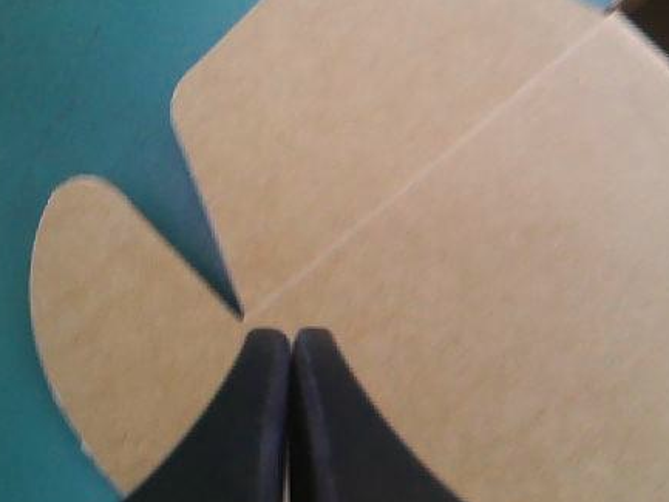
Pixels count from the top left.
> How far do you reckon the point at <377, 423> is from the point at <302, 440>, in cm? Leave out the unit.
1.0
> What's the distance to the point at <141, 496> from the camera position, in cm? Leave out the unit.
7.5
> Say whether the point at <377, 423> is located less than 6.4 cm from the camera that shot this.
no
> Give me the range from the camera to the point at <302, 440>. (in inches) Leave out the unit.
3.8
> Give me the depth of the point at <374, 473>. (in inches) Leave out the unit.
3.2
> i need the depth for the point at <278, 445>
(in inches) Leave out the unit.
3.6
